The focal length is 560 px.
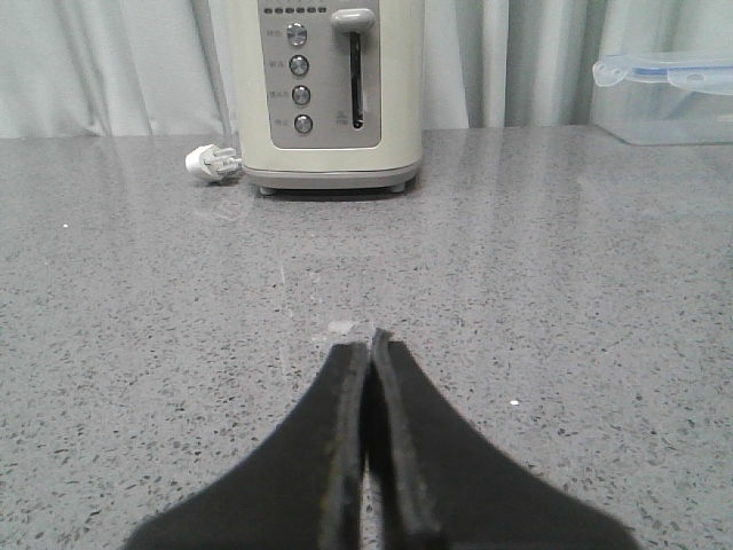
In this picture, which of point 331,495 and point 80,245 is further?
point 80,245

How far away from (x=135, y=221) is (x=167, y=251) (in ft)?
0.229

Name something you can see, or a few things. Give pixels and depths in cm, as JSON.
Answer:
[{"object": "cream toaster", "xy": [326, 92], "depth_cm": 40.6}]

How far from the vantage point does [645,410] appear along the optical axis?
22.1 centimetres

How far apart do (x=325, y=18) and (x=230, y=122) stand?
0.318 m

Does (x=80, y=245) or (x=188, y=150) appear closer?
(x=80, y=245)

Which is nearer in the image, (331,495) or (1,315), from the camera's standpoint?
(331,495)

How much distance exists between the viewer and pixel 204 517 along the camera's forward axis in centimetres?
6.0

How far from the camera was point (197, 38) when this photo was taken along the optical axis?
63.7 cm

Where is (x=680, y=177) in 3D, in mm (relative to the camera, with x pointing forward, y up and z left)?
(480, 61, -265)

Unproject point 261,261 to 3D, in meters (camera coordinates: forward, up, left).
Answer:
(0.352, -0.008, 0.066)

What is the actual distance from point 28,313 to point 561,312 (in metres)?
0.280

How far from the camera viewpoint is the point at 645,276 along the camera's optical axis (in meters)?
0.320

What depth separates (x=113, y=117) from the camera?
2.221 feet

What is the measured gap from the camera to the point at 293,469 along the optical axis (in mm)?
71

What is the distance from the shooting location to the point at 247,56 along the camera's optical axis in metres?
0.402

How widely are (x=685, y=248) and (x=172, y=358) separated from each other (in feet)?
1.007

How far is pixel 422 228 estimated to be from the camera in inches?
15.50
